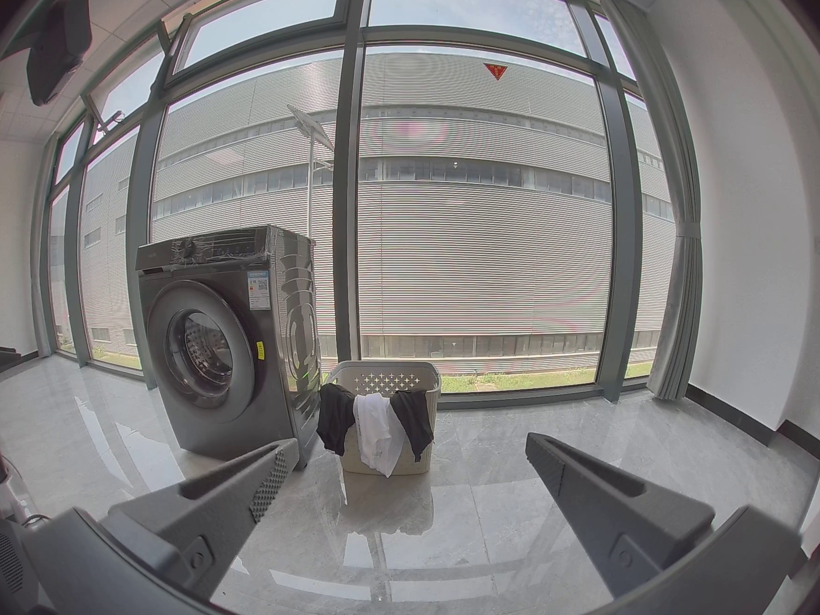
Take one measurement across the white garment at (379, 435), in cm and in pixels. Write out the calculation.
True size ≈ 14.0 cm
Endpoints: (357, 438), (405, 432)
Apparent size = sqrt((405 - 357)^2 + (438 - 432)^2) = 48 px
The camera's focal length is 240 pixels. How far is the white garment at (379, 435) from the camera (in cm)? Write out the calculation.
Distance from the camera = focal length * true size / apparent size = 240 * 14.0 / 48 = 70.0 cm
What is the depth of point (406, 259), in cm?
112.4
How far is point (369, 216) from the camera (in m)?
1.079
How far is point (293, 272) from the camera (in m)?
0.768
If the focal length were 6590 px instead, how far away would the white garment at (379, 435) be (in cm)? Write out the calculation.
Distance from the camera = focal length * true size / apparent size = 6590 * 14.0 / 48 = 1922.1 cm
